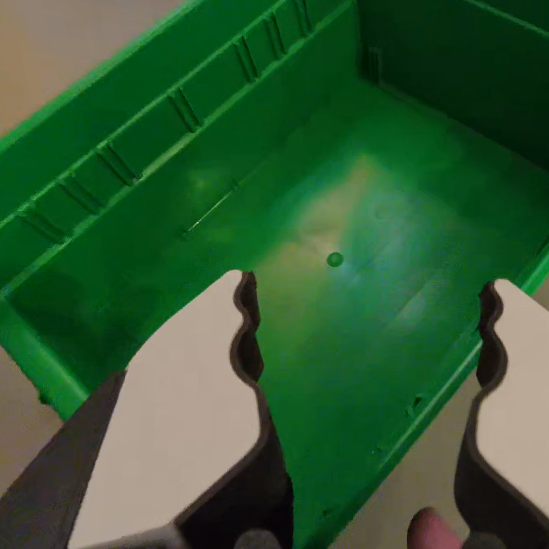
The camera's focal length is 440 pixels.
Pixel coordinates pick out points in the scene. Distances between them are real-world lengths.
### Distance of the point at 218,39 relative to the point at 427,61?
about 4.9 inches

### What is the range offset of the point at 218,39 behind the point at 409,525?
about 2.5 inches

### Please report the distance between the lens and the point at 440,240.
about 9.8 inches

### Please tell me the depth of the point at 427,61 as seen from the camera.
about 10.7 inches

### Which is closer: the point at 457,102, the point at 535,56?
the point at 535,56

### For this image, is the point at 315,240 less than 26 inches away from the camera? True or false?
true

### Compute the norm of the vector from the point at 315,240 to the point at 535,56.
about 6.1 inches

